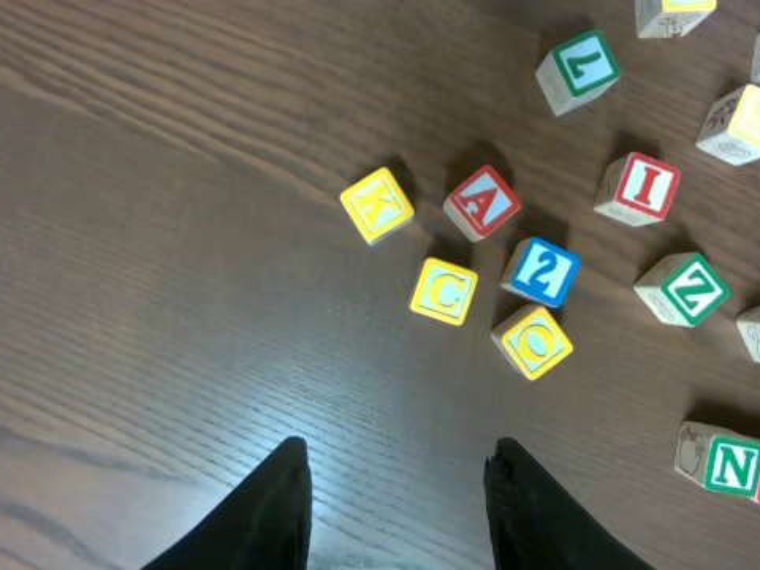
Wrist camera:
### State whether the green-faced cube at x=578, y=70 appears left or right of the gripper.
Right

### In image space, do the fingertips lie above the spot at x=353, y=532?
Yes

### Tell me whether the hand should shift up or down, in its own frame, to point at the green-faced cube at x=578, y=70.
Up

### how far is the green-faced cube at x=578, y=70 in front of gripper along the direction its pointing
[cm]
22.8 cm

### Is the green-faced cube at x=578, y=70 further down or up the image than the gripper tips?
Up

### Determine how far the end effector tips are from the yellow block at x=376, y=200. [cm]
19.5 cm

